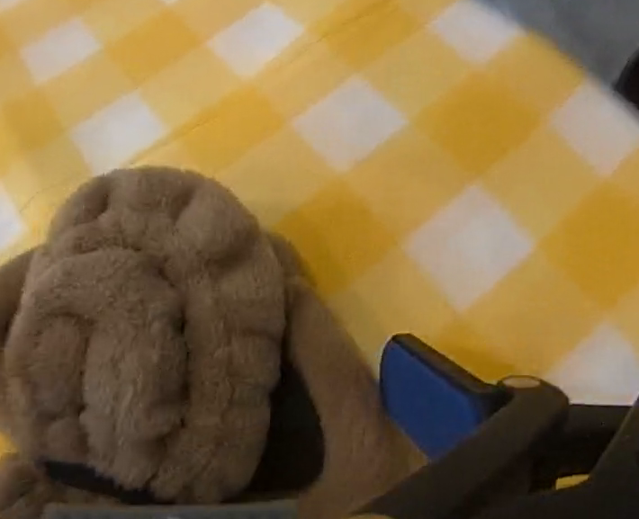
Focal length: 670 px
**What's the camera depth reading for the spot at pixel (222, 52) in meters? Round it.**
0.22

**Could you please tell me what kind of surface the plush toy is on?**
A checked tablecloth

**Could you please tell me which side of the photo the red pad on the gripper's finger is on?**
The pad is blue, not red, and it's on the right.

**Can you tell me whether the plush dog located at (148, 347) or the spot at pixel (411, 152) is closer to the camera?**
plush dog located at (148, 347)

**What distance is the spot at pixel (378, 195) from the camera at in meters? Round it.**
0.19

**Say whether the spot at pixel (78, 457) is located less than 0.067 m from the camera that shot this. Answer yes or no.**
No.

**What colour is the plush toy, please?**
The plush toy is brown.

